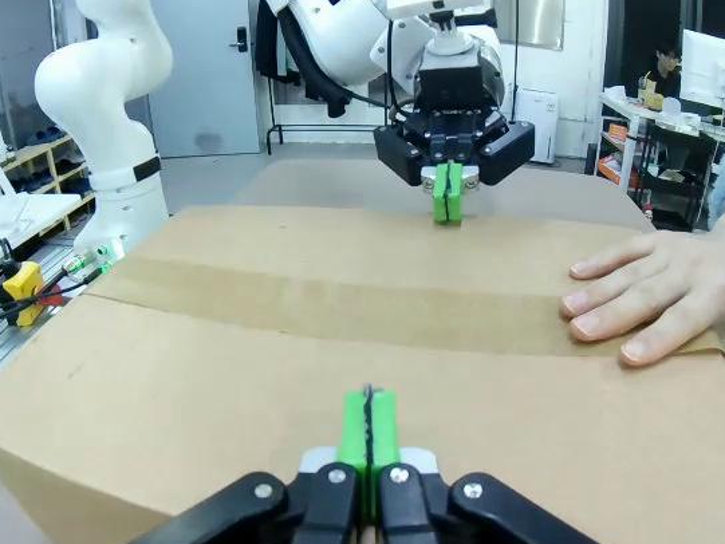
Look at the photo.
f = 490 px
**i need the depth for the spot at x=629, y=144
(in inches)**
The spot at x=629, y=144 sits about 94.6 inches away.

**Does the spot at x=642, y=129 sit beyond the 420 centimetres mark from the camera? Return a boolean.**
False

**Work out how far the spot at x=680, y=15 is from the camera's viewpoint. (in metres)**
That's 2.977 metres.

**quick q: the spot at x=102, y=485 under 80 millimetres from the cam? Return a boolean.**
False

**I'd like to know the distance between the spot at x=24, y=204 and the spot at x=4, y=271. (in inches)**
Estimated: 17.3 inches.

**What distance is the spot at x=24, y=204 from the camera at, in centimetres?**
It's 93.3 centimetres away.

